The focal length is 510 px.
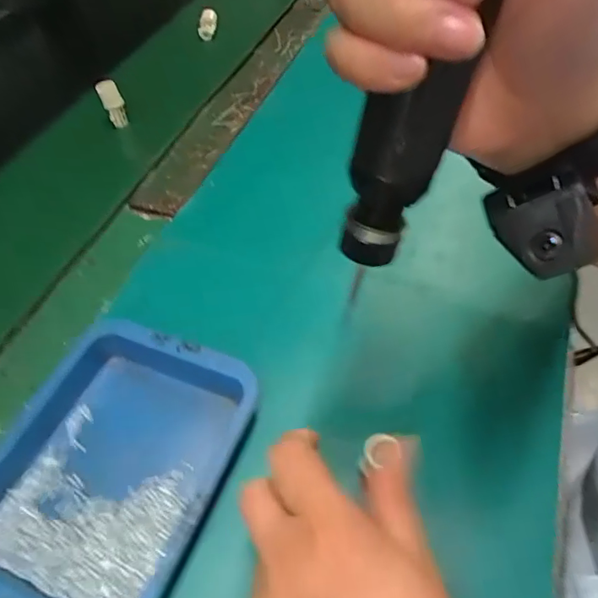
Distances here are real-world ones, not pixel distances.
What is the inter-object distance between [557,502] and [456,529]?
0.060m

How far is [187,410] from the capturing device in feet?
1.013

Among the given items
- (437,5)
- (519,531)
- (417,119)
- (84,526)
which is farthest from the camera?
(519,531)

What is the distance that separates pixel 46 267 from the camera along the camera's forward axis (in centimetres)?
40.2

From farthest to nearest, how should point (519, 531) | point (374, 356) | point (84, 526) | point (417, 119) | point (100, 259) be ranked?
1. point (100, 259)
2. point (374, 356)
3. point (519, 531)
4. point (84, 526)
5. point (417, 119)

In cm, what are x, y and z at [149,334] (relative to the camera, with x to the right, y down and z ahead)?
(-9.3, 2.2, 31.6)

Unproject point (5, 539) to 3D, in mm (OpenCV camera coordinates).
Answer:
(-152, 124, 262)

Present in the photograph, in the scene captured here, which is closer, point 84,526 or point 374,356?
point 84,526

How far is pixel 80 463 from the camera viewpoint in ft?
0.950

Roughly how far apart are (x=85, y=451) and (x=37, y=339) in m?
0.099

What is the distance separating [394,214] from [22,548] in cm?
24.7

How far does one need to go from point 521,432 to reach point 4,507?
11.81 inches

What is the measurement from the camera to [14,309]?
1.218 ft

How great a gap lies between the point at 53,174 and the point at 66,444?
263mm

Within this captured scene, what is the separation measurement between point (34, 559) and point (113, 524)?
0.039 m

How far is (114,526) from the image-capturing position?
0.266 metres

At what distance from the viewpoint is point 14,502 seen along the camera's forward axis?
27.5 cm

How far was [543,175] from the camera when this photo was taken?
0.655ft

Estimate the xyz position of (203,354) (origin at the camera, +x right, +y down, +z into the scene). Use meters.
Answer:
(-0.058, 0.034, 0.308)

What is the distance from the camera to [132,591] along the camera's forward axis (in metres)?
0.241

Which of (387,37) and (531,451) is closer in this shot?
(387,37)

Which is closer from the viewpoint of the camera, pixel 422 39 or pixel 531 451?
pixel 422 39

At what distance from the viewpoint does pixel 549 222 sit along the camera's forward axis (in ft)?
0.600
